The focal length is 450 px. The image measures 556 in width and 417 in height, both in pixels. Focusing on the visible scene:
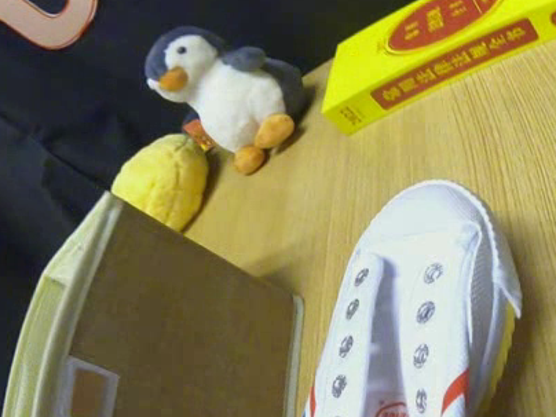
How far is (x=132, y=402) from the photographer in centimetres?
21.2

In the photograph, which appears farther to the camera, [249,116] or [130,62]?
[130,62]

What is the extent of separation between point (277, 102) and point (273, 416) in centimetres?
38.9

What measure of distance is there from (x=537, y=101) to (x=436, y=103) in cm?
10.2

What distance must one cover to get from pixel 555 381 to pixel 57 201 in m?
1.10

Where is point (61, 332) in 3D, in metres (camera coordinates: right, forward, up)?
(-0.118, 0.209, -0.065)

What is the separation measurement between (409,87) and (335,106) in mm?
73

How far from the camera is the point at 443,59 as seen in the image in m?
0.36

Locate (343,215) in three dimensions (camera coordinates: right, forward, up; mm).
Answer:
(52, 358, -6)

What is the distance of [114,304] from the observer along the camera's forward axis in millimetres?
236

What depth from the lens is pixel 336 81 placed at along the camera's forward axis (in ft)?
1.50

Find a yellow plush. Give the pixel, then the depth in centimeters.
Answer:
[165, 176], 57.8 centimeters

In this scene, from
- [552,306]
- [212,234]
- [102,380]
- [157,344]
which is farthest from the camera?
[212,234]

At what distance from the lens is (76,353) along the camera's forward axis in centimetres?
20.7

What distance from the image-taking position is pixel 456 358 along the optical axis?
12.8cm

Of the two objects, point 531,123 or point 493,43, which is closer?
point 531,123

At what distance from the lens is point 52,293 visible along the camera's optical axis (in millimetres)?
388

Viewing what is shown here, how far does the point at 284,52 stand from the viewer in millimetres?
727
